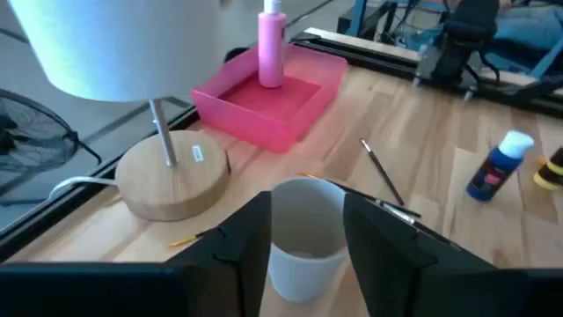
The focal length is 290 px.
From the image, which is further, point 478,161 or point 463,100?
point 463,100

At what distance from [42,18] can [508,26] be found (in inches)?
90.28

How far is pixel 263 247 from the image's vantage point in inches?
3.40

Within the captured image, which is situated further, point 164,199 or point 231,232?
point 164,199

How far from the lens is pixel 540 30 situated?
161.4 cm

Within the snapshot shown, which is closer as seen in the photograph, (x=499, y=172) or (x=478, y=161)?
(x=499, y=172)

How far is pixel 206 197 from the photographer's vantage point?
0.347 m

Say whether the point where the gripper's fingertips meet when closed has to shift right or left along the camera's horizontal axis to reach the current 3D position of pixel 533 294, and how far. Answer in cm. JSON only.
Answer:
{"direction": "right", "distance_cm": 2.1}

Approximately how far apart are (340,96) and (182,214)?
0.395 meters

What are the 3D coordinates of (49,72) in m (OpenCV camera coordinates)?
(-0.182, -0.069, 0.220)

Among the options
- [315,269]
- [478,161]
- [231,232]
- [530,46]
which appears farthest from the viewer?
[530,46]

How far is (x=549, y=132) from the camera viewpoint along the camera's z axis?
0.524m

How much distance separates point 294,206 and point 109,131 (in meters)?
1.987

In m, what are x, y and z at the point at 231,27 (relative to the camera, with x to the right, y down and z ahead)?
(-0.612, -1.586, 3.376)

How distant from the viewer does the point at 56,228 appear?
0.331m

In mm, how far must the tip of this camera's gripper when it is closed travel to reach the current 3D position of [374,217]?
32

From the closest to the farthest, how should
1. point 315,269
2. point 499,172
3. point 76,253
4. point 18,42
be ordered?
point 315,269 < point 76,253 < point 499,172 < point 18,42

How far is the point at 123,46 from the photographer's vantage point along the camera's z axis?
0.198 meters

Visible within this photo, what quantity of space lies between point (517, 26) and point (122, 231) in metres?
2.273

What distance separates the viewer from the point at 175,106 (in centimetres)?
214.0

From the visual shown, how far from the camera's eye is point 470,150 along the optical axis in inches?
18.62

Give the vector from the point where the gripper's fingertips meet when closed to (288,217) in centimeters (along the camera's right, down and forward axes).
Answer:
(-0.5, 3.5, 16.4)

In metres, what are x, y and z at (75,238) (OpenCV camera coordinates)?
(-0.238, 0.088, 0.323)

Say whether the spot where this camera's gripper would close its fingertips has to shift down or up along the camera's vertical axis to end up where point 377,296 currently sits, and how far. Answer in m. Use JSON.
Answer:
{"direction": "down", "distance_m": 0.018}

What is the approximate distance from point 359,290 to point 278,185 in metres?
0.147

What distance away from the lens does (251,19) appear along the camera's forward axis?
11.623ft

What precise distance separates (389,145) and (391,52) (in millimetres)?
399
